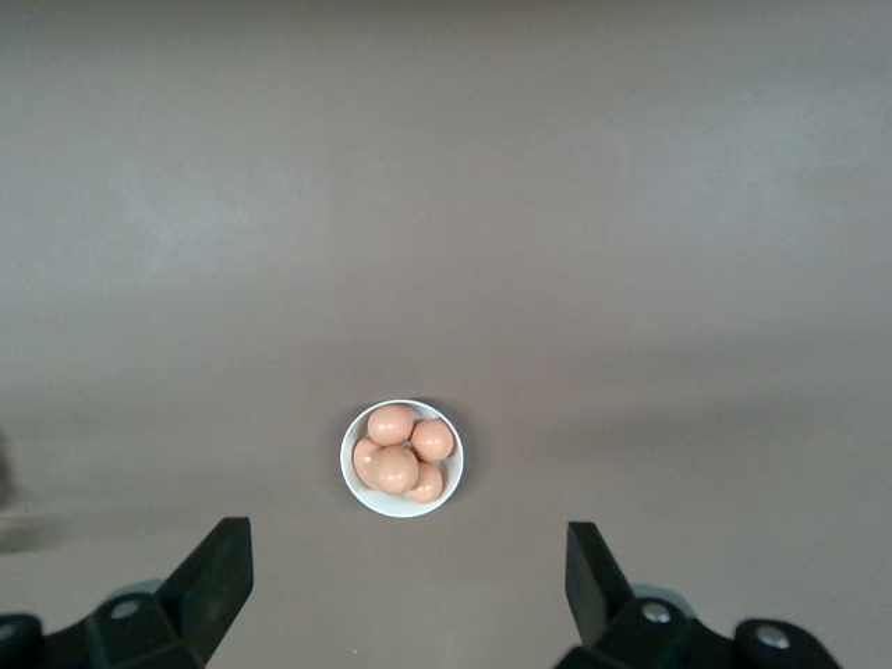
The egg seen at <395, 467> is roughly 41 mm across.
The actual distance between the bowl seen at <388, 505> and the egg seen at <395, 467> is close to 68 mm.
